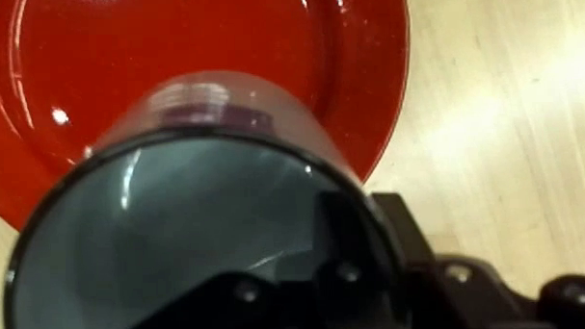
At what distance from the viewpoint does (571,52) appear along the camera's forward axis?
407 millimetres

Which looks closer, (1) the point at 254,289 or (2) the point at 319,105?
(1) the point at 254,289

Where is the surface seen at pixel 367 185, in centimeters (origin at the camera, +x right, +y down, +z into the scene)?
(4.4, 1.2, 42.6)

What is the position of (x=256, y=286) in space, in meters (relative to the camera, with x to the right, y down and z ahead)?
(-0.006, 0.021, 0.119)

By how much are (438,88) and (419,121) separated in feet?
0.069

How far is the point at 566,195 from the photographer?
0.434 metres

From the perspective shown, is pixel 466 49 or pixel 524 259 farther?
pixel 524 259

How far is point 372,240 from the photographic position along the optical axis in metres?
0.144

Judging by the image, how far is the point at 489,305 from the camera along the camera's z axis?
120 millimetres

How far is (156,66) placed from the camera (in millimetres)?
388

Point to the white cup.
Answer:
(197, 242)

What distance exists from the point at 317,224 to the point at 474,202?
0.287m

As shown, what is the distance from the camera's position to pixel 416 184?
0.427m

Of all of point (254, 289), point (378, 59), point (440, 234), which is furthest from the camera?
point (440, 234)

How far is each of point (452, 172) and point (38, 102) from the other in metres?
0.243

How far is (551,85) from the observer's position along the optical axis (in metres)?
0.412

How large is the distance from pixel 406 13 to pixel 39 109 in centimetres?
20.7

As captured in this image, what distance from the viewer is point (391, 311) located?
0.380 ft
